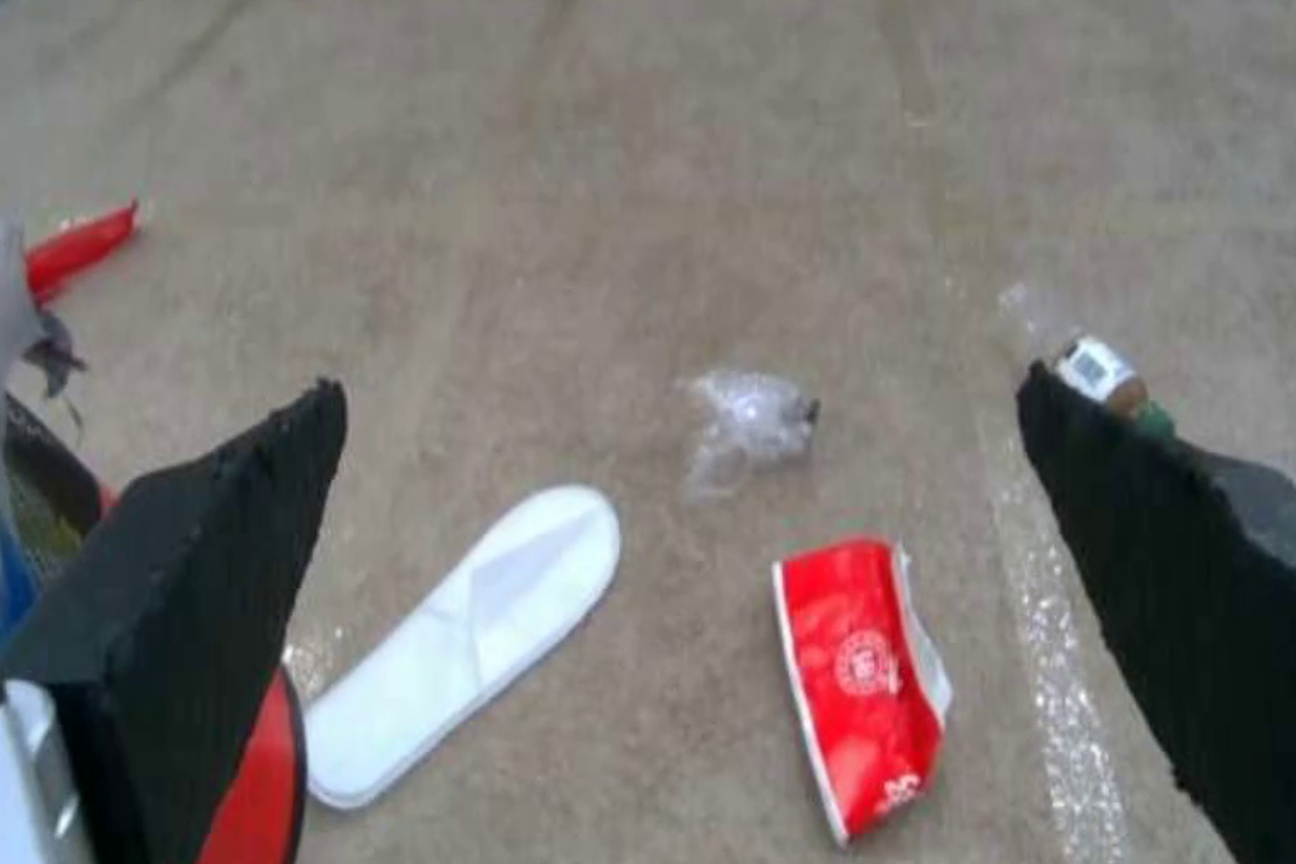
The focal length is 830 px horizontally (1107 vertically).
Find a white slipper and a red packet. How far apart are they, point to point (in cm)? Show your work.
White slipper: pixel (468, 633), depth ≈ 62.6 cm
Red packet: pixel (856, 687), depth ≈ 54.9 cm
Offset in the image plane ≈ 27.1 cm
Depth offset = 62.6 - 54.9 = 7.7 cm
Straight-line distance = sqrt(offset in the image plane^2 + depth offset^2) = sqrt(27.1^2 + 7.7^2) = 28.2 cm
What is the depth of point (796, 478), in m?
0.703
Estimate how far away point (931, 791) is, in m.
0.535
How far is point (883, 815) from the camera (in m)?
0.509
